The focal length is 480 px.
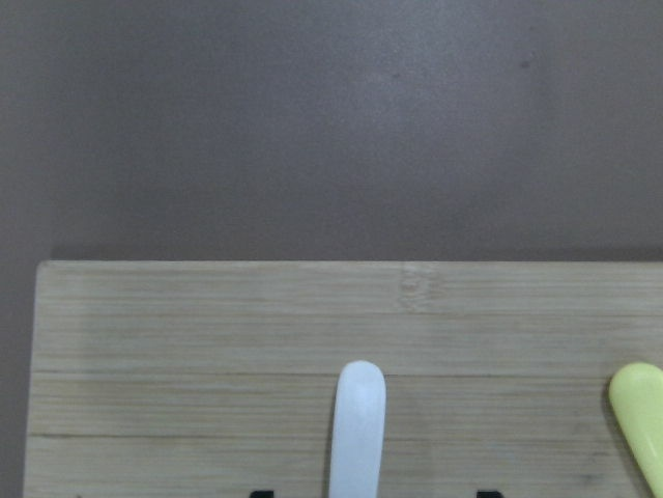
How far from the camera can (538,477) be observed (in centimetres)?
17.0

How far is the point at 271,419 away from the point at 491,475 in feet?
0.265

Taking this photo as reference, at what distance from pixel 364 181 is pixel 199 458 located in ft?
0.403

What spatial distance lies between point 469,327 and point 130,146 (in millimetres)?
155

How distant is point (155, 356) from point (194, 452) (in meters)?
0.037

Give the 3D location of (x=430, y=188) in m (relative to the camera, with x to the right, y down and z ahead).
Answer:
(0.040, -0.025, 0.199)

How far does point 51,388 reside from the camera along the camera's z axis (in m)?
0.175

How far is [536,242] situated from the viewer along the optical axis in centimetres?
19.6

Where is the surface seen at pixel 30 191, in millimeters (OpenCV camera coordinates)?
(-126, -23, 200)

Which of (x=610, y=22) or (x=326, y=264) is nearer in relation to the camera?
(x=326, y=264)

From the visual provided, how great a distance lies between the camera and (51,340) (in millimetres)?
176

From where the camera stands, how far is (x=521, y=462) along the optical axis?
17.1cm

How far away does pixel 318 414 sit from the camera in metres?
0.173

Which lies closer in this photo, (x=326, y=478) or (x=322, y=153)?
(x=326, y=478)

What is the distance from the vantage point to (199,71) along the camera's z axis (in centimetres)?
20.4

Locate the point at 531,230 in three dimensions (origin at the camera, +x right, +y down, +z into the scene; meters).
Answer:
(0.082, -0.007, 0.197)

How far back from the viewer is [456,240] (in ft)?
0.645

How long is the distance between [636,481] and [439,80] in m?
0.170

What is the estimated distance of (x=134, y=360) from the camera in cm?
17.5

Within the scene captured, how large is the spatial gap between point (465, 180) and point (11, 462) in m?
0.215

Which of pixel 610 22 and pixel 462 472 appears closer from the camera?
pixel 462 472
